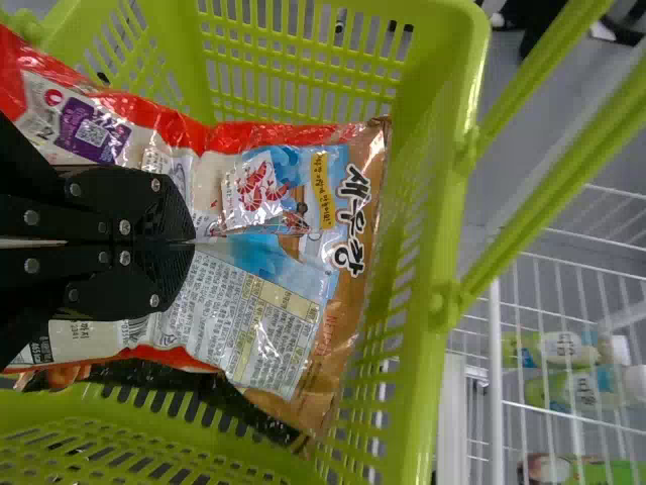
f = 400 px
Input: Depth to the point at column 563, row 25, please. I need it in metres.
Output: 0.141 m
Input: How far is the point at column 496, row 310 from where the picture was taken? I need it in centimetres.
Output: 41.7 cm
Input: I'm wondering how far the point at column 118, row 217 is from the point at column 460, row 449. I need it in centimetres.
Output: 69.6 cm
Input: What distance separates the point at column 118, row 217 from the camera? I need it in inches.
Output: 5.0 in
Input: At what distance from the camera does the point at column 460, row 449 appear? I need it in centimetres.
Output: 65.3 cm
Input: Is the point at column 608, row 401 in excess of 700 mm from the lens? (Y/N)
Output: N
